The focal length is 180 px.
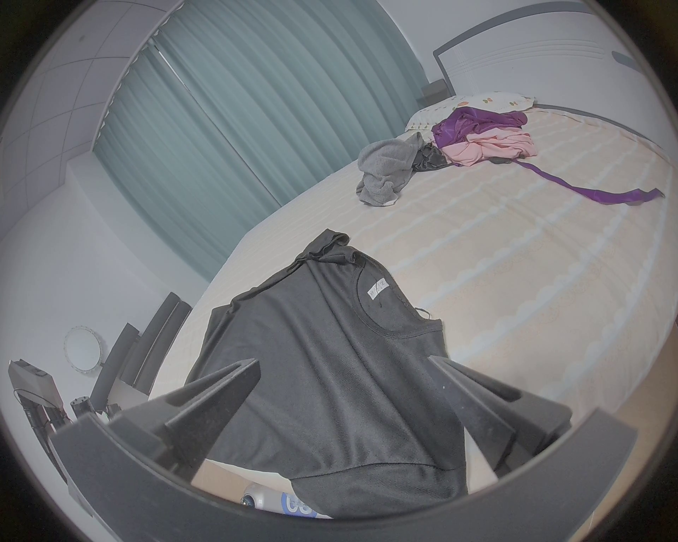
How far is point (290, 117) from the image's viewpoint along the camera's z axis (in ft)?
3.822

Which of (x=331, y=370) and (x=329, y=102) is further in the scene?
(x=329, y=102)

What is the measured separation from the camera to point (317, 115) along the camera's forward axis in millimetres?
1169

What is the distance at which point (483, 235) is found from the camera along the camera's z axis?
212 mm

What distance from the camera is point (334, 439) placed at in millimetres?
141

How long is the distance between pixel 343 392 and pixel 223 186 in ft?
6.456

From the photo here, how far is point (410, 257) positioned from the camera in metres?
0.266

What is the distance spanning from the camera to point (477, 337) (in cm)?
14.3

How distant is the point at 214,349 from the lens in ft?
1.291

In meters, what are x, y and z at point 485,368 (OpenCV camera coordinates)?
(0.129, 0.085, 0.122)

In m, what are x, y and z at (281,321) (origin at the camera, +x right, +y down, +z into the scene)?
(-0.106, 0.092, 0.324)

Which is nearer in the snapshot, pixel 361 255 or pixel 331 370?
pixel 331 370

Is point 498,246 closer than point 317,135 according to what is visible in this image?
Yes

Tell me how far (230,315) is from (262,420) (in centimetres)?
33.4

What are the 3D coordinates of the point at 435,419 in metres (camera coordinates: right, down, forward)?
(0.078, 0.118, 0.111)

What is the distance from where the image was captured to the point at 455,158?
14.43 inches

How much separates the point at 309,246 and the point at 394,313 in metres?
0.276

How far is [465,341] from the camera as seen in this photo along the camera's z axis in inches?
5.86

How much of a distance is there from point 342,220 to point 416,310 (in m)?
0.353

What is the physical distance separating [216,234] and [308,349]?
7.018 feet

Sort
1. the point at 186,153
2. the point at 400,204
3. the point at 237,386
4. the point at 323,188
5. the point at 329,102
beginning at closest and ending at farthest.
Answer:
the point at 237,386, the point at 400,204, the point at 323,188, the point at 329,102, the point at 186,153

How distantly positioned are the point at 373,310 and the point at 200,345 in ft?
1.826

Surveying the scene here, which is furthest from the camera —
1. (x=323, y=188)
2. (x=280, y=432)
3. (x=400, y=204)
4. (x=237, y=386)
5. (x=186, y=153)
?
(x=186, y=153)
